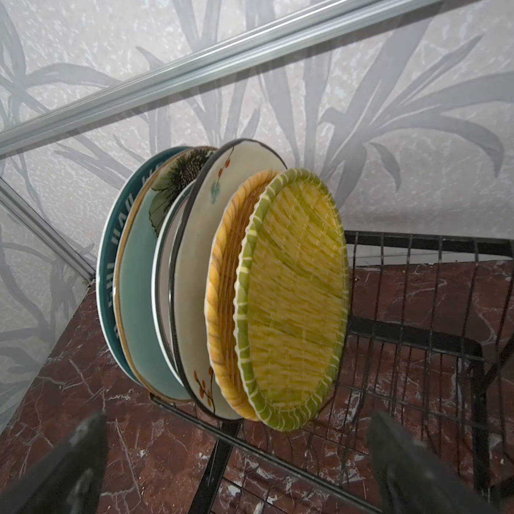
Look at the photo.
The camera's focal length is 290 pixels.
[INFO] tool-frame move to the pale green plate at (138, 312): left by 0.057 m; down by 0.021 m; forward by 0.085 m
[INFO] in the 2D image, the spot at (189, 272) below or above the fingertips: above
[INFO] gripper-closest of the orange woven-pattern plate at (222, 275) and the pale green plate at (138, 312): the orange woven-pattern plate
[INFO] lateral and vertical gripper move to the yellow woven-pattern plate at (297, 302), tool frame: right by 0.051 m; down by 0.042 m
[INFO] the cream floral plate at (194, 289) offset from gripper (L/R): left by 0.021 m
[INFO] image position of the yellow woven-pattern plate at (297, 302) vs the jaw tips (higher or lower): higher
